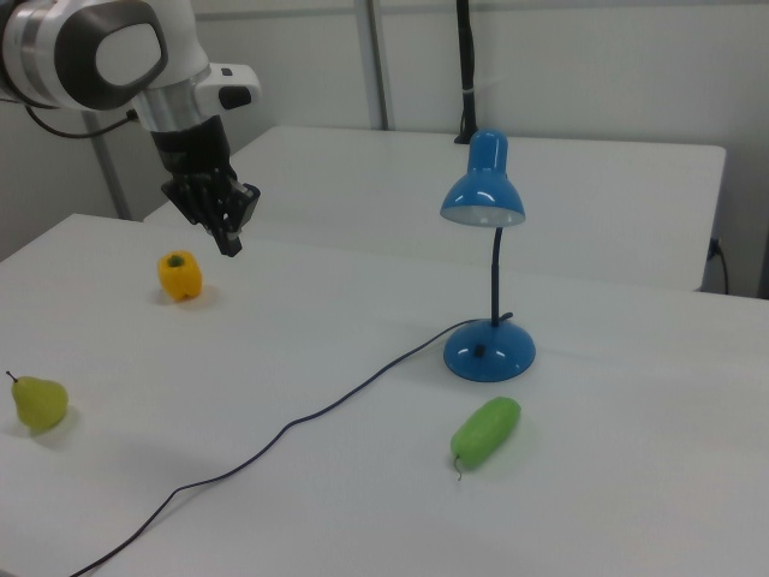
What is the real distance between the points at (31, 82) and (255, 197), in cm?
25.5
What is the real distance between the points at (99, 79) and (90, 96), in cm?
1.8
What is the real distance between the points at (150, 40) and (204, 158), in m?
0.146
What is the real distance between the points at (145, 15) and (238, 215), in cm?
23.9
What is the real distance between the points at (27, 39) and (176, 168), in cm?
19.7
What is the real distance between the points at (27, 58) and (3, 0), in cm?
9.8
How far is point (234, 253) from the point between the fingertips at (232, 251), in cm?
1.5
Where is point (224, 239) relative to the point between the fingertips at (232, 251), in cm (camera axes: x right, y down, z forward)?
-0.5, -1.3, -2.6
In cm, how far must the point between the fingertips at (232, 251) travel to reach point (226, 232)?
4.4
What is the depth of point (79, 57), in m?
0.617
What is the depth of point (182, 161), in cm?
77.6
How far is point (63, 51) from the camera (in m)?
0.613
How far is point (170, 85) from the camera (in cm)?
71.9
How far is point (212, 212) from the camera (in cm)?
83.5
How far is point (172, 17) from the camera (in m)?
0.691
